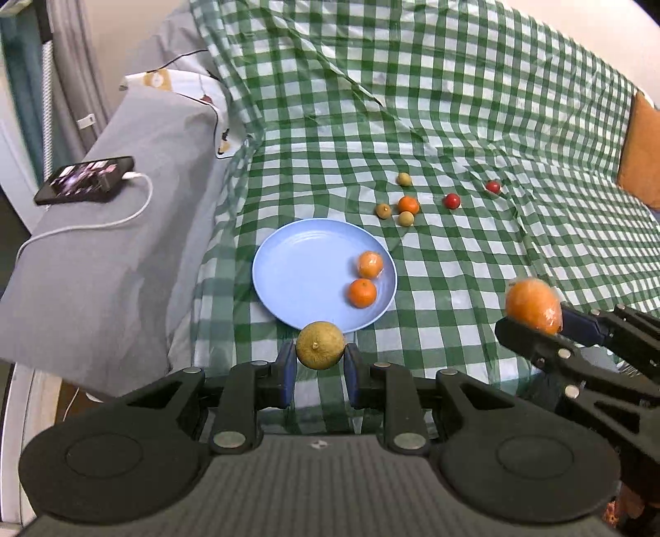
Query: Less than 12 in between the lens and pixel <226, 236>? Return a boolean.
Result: false
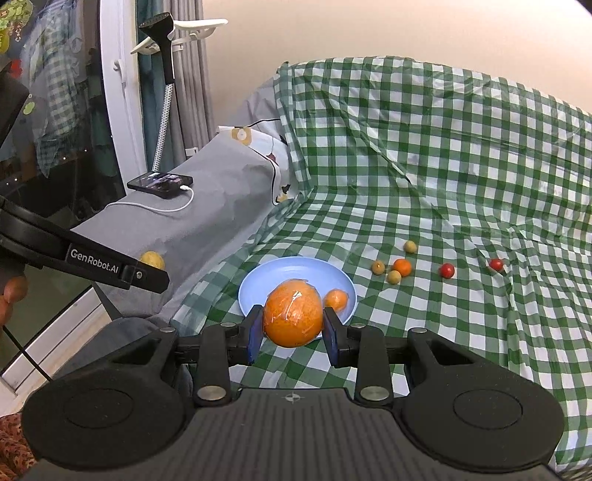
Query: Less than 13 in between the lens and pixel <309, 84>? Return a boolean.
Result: false
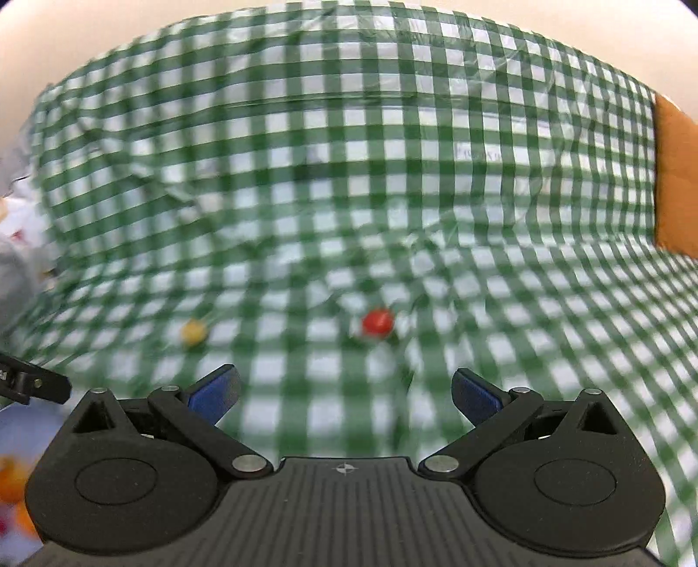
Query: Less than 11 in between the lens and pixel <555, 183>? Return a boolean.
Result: false
